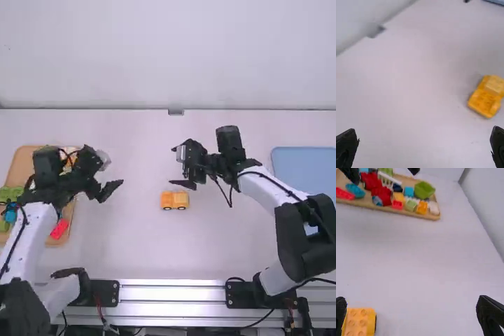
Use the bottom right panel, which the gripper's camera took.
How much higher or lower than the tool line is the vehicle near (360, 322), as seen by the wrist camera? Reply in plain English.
Offset is 11.4 centimetres down.
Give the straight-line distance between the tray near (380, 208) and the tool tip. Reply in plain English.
The fingertips are 38.2 centimetres from the tray near (380, 208).
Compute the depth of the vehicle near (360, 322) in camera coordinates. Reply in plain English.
Depth: 21.0 centimetres.
